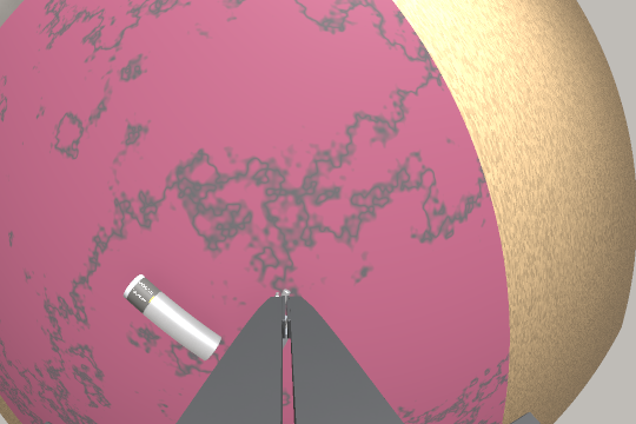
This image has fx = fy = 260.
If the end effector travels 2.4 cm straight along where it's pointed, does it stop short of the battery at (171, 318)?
no
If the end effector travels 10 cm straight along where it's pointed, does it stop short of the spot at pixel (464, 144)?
no
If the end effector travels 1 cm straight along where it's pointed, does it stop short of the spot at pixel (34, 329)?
yes
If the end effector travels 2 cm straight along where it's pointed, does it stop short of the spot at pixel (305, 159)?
yes
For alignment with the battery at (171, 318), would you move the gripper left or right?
left
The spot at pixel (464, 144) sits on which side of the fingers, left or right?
right
